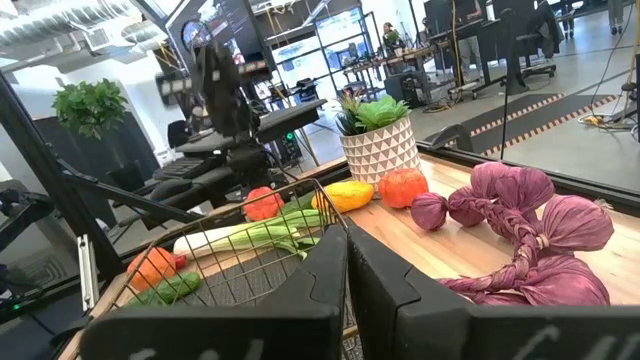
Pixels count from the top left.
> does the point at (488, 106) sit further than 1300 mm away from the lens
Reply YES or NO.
YES
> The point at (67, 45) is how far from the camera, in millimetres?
I'd estimate 3586 mm.
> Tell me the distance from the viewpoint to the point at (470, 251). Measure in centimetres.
It's 37.2 cm away.
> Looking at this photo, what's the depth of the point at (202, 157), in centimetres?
About 110.6 cm from the camera.
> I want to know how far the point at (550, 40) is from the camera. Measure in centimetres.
Roughly 296.4 cm from the viewpoint.
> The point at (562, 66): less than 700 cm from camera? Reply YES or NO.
YES
